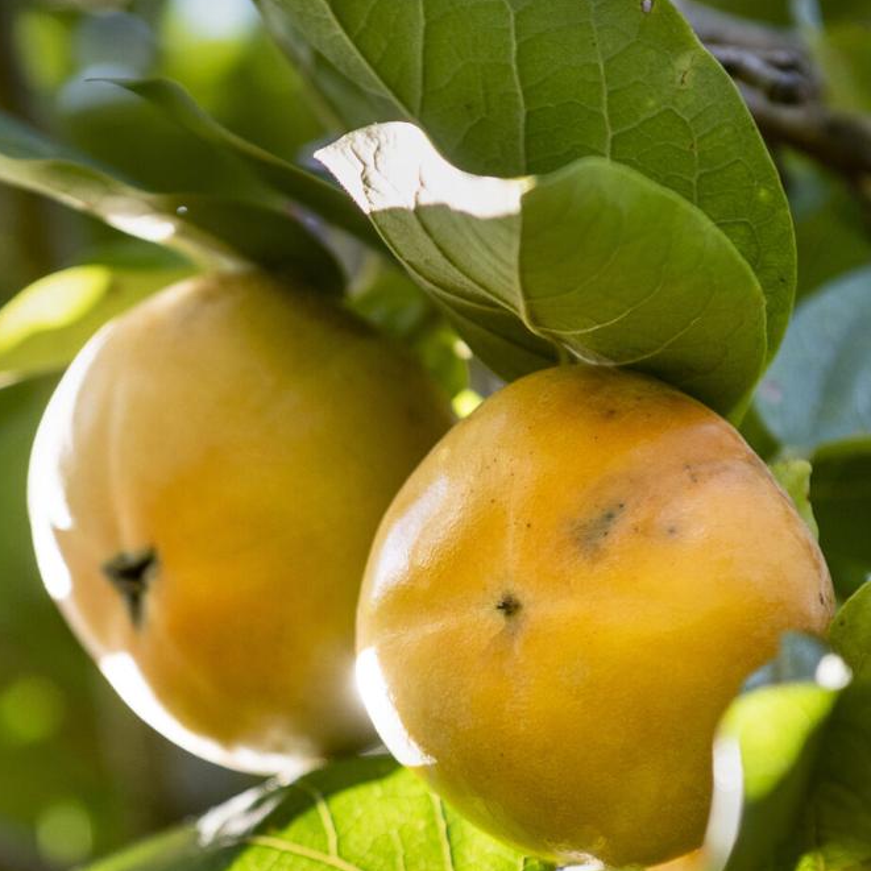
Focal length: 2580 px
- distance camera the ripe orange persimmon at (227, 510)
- Looks like 36.4 centimetres.
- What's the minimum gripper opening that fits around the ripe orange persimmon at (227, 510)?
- Maybe 6.9 centimetres.
